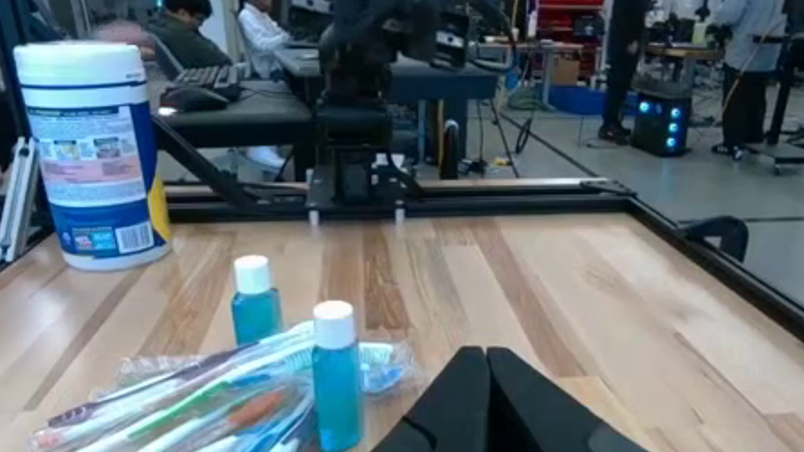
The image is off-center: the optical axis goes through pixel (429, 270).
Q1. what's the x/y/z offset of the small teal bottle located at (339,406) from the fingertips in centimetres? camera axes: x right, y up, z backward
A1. (-6.4, -6.0, -23.6)

